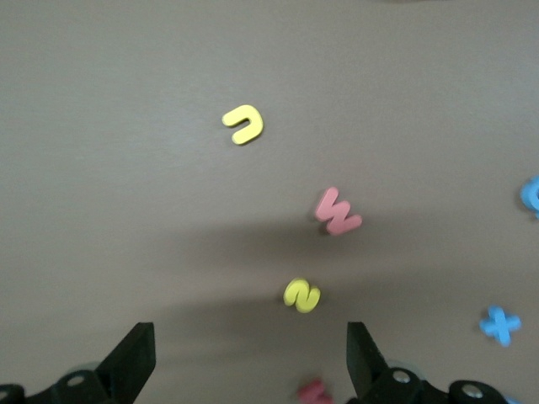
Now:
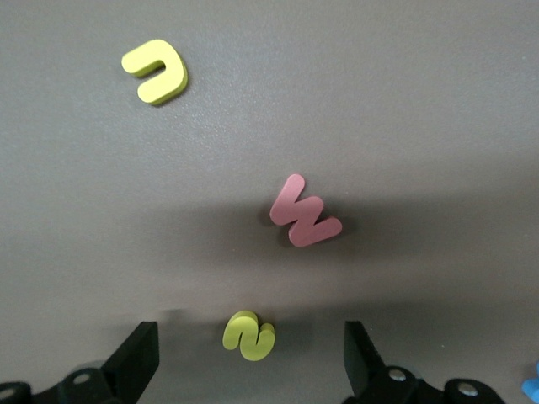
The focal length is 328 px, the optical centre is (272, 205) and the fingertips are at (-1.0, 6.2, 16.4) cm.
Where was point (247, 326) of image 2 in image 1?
[302, 287]
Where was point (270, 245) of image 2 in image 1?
[314, 234]
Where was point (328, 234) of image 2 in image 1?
[353, 225]
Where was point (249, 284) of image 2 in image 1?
[301, 260]
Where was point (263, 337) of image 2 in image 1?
[312, 295]
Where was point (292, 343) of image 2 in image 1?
[330, 299]
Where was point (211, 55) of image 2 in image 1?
[278, 112]
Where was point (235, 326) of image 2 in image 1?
[293, 288]
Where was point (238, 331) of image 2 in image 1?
[296, 290]
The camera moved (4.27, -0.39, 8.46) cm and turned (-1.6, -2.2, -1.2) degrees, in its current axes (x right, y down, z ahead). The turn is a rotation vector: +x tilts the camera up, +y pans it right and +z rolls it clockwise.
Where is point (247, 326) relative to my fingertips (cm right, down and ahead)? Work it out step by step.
In image 1: (302, 287)
Lens distortion: small
Corrected for the turn = (302, 287) rotated by (1.6, 2.2, 1.2) degrees = (313, 278)
Disparity in x = 313 - 247 = 66 px
Pixels from centre = 313 - 272 = 41 px
Depth = (focal length * move right - pixels from centre * move ahead) / disparity = (328 * 4.27 - 41 * 8.46) / 66 = (1400.56 - 346.86) / 66 = 1053.7 / 66 = 16.0 cm
Right of the camera = (x - centre x) * depth / focal length = (247 - 272) * 16.0 / 328 = -1.2 cm
Down from the camera = (y - centre y) * depth / focal length = (326 - 205) * 16.0 / 328 = 5.9 cm
From the fingertips = (right, down, depth) - fingertips = (-1.2, 5.9, 16.0) - (-1.0, 6.2, 16.4) = (-0.2, -0.3, -0.4) cm
Between the fingers? yes
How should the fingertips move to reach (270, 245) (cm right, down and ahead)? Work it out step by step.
In image 1: (314, 234)
Lens distortion: small
Corrected for the turn = (314, 234) rotated by (1.6, 2.2, 1.2) degrees = (326, 226)
Disparity in x = 326 - 270 = 56 px
Pixels from centre = 326 - 272 = 54 px
Depth = (focal length * move right - pixels from centre * move ahead) / disparity = (328 * 4.27 - 54 * 8.46) / 56 = (1400.56 - 456.84) / 56 = 943.72 / 56 = 16.9 cm
Right of the camera = (x - centre x) * depth / focal length = (270 - 272) * 16.9 / 328 = -0.1 cm
Down from the camera = (y - centre y) * depth / focal length = (245 - 205) * 16.9 / 328 = 2.1 cm
From the fingertips = (right, down, depth) - fingertips = (-0.1, 2.1, 16.9) - (-1.0, 6.2, 16.4) = (0.9, -4.1, 0.5) cm
Between the fingers? no
